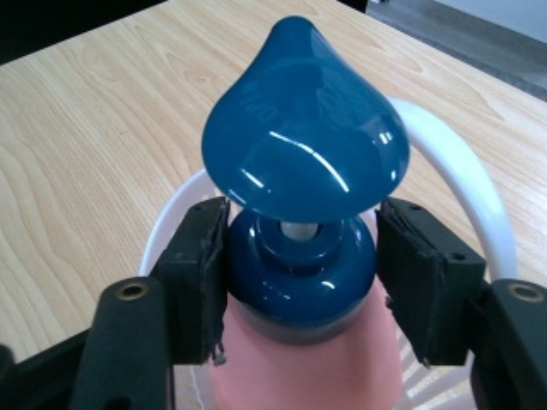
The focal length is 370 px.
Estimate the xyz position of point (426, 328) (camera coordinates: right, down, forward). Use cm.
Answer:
(3.1, 2.5, 7.4)

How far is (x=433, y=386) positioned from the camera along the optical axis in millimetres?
179

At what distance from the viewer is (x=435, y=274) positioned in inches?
2.79

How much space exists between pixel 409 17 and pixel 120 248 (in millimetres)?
1718

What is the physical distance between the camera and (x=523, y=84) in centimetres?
127.1

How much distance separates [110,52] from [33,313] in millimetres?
279

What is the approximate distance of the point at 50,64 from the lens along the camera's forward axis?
1.233ft

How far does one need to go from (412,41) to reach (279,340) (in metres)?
0.374

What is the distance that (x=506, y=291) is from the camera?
0.212ft

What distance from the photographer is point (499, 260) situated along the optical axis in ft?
0.262

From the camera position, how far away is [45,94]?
34.7 centimetres

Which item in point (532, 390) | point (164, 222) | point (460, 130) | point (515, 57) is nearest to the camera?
point (532, 390)

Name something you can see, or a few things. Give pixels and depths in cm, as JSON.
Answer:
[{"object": "pink bottle", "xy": [306, 373], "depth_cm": 8.6}]

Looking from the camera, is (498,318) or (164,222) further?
(164,222)

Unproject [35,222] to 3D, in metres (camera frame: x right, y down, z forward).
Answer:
(-0.168, 0.013, 0.259)

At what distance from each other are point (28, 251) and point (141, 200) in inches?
3.13

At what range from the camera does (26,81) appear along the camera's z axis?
0.360 m

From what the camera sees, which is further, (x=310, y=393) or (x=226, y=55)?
(x=226, y=55)
